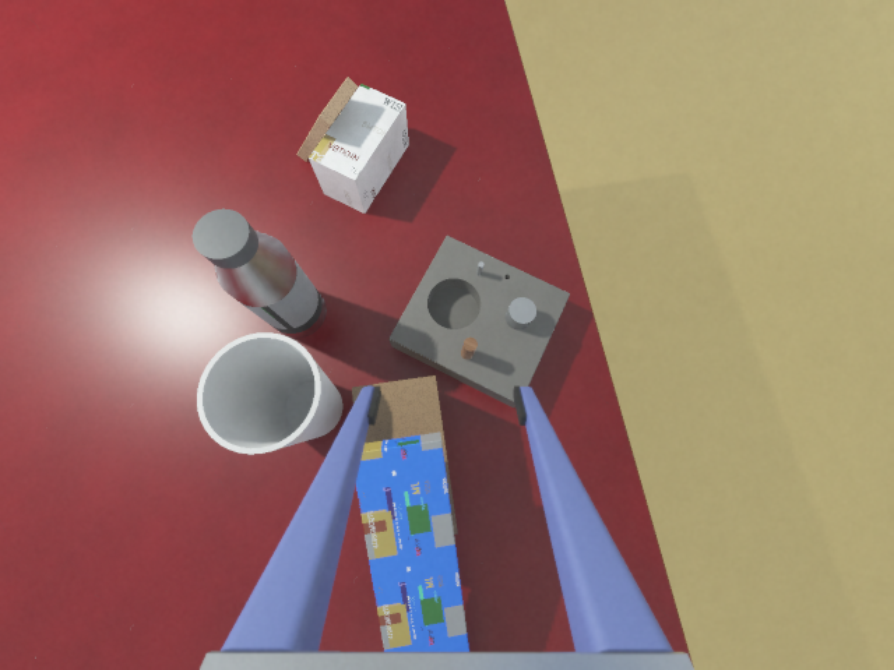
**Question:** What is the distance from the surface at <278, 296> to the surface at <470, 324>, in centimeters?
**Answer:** 15.4 centimeters

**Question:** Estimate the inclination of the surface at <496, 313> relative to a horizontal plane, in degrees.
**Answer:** 0°

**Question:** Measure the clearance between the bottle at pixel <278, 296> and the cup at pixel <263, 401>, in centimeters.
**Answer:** 2.8 centimeters

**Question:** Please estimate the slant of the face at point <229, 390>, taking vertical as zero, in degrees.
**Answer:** 5°

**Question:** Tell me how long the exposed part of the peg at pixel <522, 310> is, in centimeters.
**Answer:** 1.8 centimeters

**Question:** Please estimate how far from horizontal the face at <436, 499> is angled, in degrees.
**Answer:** 24°

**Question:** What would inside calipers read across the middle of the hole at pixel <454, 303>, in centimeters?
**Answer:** 4.3 centimeters

